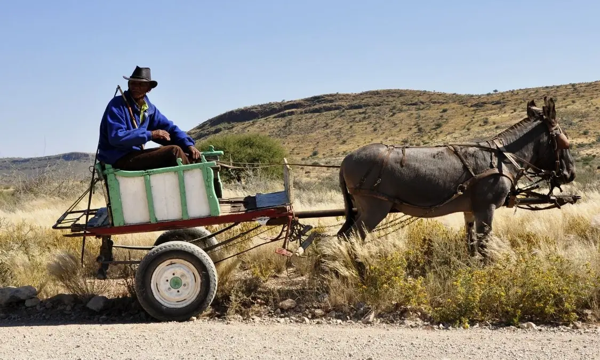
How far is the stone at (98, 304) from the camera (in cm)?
669.1
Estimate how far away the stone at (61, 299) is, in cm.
707.0
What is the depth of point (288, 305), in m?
6.51
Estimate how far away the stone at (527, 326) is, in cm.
552.0
